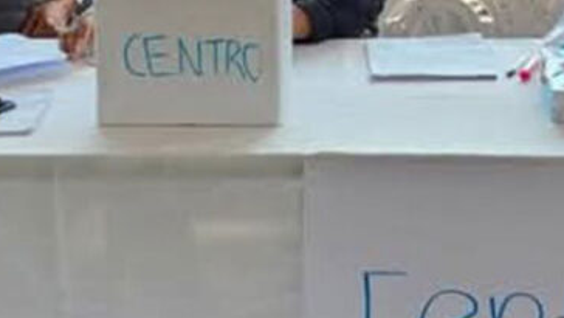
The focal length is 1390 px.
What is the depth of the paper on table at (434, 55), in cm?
223.0
